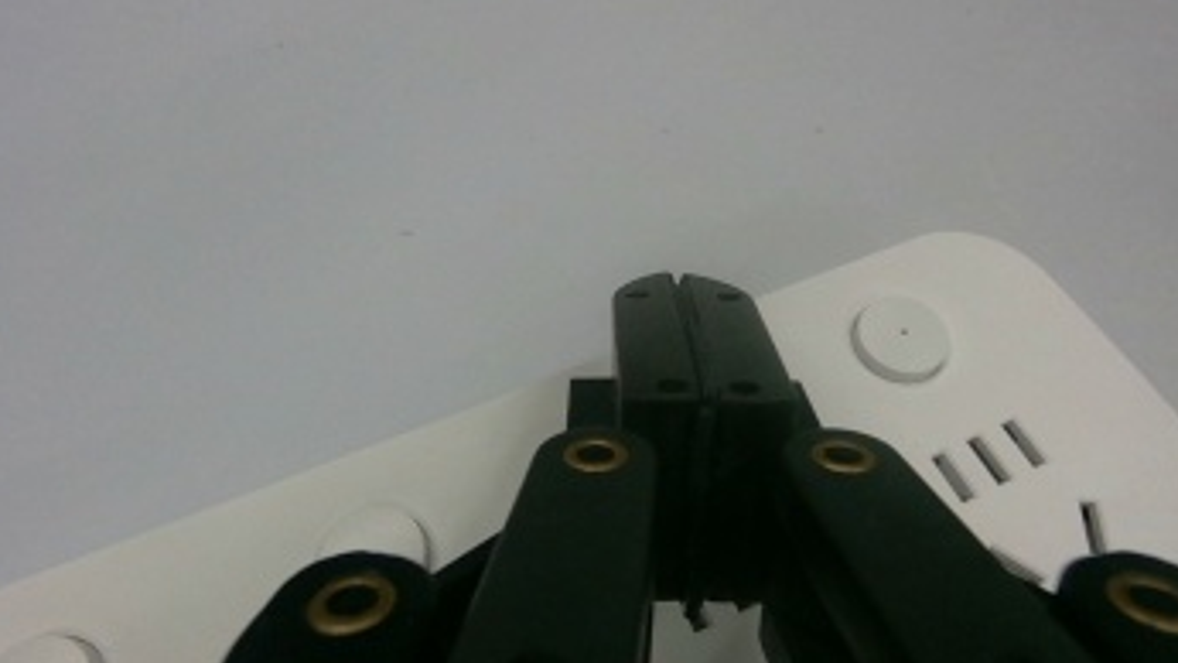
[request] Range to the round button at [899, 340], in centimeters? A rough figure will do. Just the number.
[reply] 12
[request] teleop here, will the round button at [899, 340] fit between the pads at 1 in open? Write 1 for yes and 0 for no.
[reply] 1
